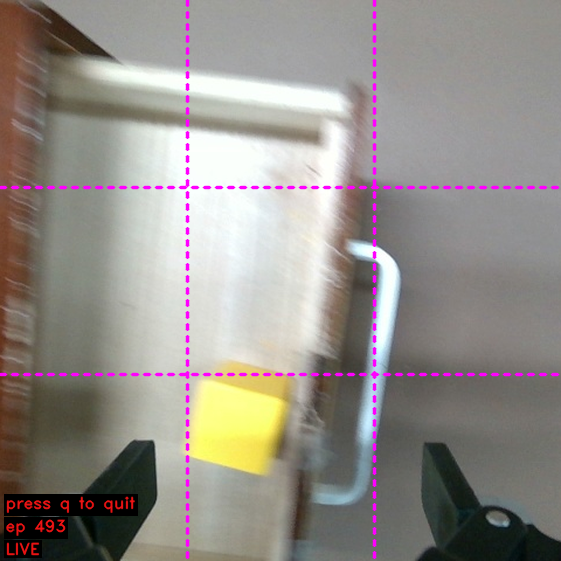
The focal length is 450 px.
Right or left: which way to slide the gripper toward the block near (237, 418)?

left

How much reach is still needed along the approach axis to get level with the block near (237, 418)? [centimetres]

8.9 cm

